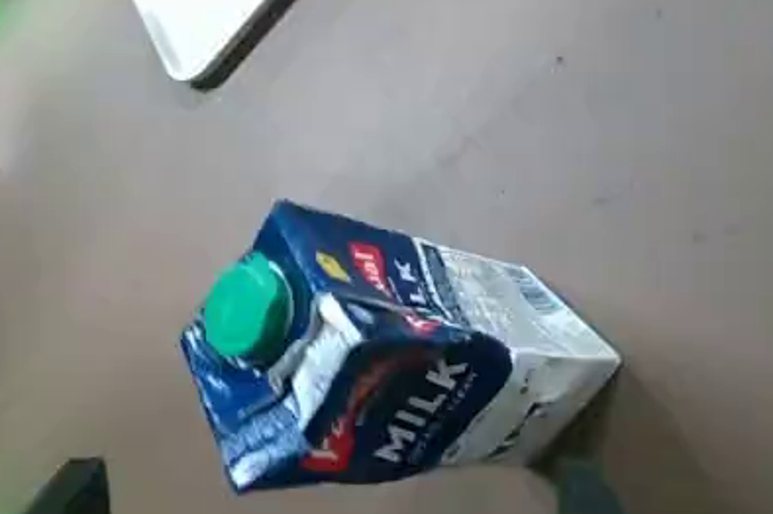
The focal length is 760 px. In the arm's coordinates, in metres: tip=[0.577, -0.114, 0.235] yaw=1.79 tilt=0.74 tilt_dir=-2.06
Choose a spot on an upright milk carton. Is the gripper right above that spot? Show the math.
Upright milk carton: at (387, 365)
Going straight down, the gripper lands at: (664, 463)
Error right in the picture ≈ -0.030 m
Error up in the picture ≈ 0.029 m
Picture right, in the arm's axes = (cos(yaw), sin(yaw)) = (cos(1.79), sin(1.79)) = (-0.217, 0.976)
Picture up, in the arm's axes = (-sin(yaw), cos(yaw)) = (-0.976, -0.217)
Move = error right × picture right + error up × picture up = -0.030 × (-0.217, 0.976) + 0.029 × (-0.976, -0.217) = (-0.022, -0.036) m
New position = tip + move = (0.577, -0.114) + (-0.022, -0.036) = (0.555, -0.150) m
Length of the move = √((-0.022)² + (-0.036)²) = 0.042 m
Lined up (within 0.02 m)? 0.042 ≥ 0.02, so no
